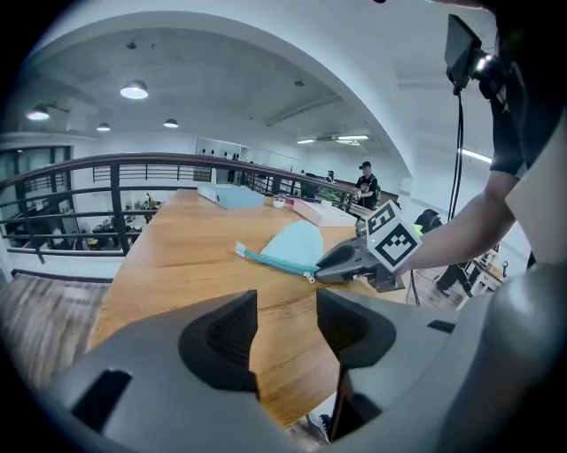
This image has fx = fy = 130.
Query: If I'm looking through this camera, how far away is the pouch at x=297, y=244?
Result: 33.8 centimetres
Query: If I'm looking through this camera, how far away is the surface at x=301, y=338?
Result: 14.8 centimetres
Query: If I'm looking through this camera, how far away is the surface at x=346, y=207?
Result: 188.6 centimetres
